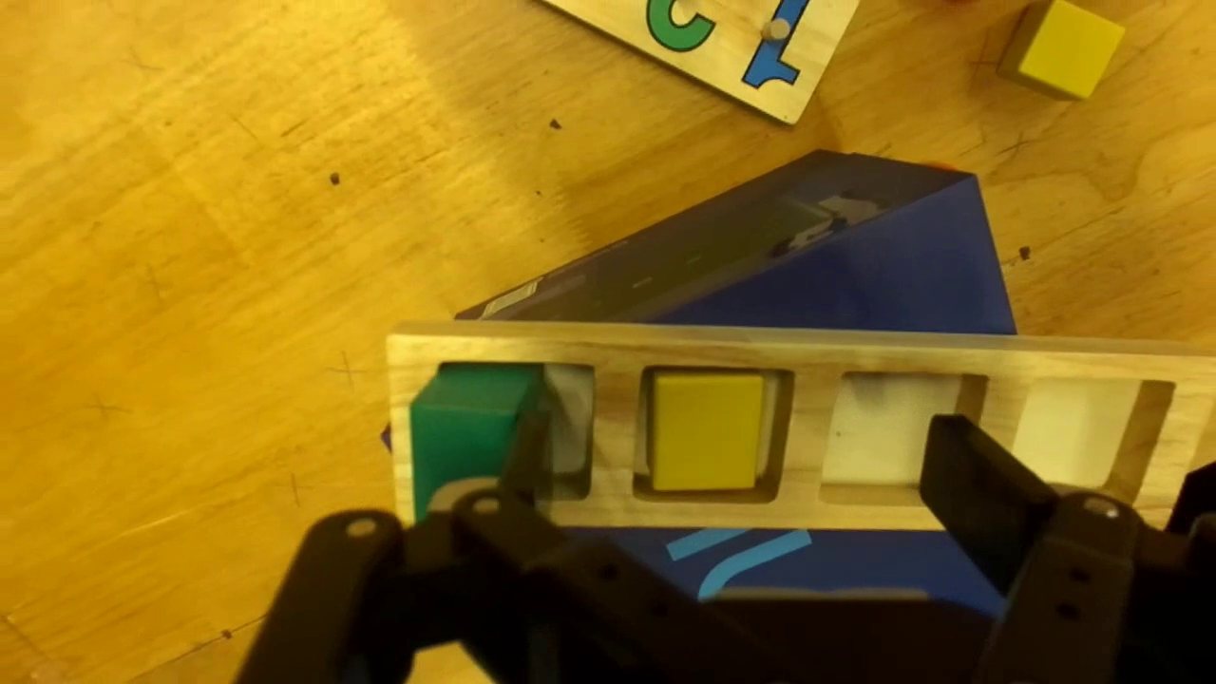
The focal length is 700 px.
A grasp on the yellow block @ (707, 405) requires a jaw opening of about 0.03 m.
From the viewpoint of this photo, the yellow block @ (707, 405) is 0.17 m away.
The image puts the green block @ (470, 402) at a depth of 0.15 m.
